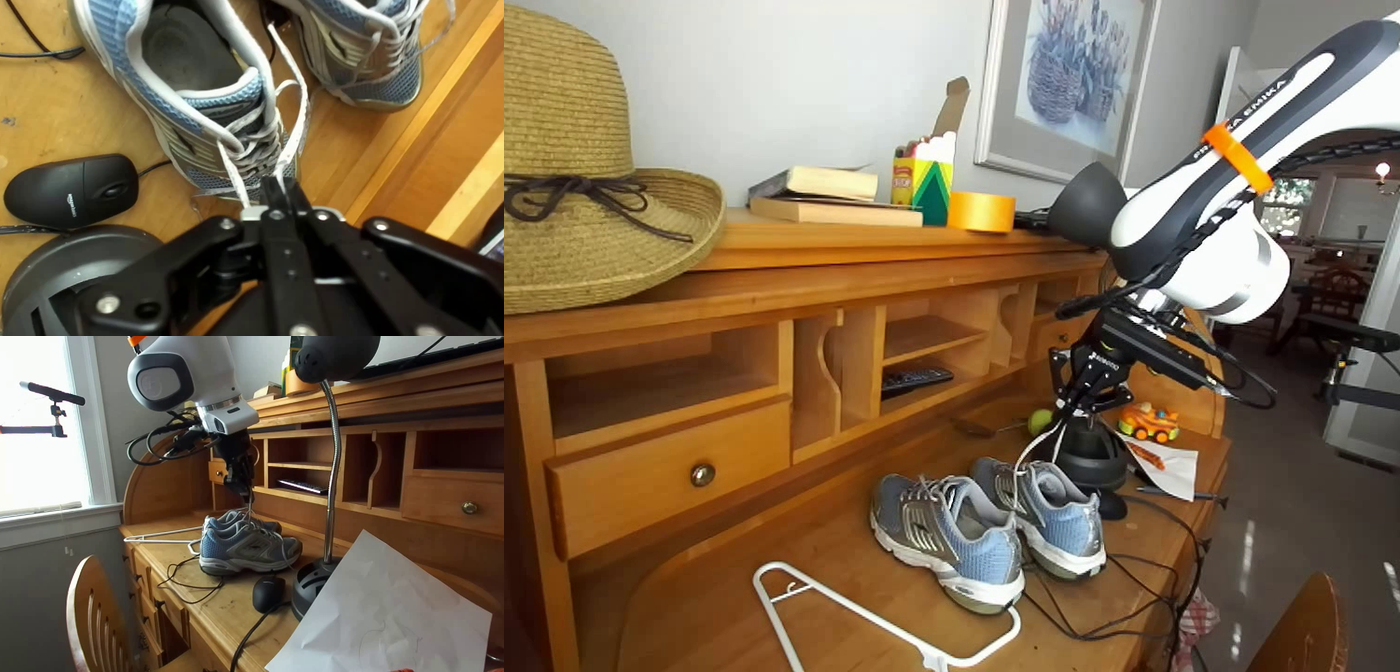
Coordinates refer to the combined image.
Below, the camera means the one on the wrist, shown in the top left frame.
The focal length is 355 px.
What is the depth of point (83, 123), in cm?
29.3
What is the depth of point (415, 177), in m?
0.459
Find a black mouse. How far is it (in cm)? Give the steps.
Position in the image: (72, 190)
Endpoints: (66, 160), (77, 228)
Size in the image = sqrt((77 - 66)^2 + (228 - 160)^2) = 69 px
Physical size ≈ 5.9 cm
Depth = focal length * physical size / size in the image = 355 * 5.9 / 69 = 30.4 cm
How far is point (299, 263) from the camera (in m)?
0.094
